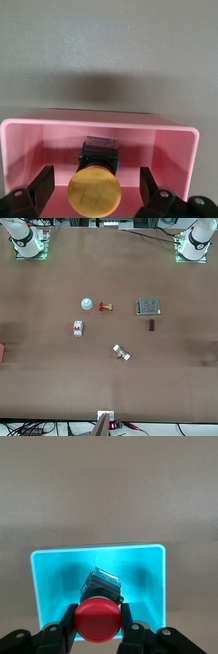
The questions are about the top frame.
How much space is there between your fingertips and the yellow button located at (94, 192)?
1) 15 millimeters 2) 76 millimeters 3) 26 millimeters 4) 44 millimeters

4

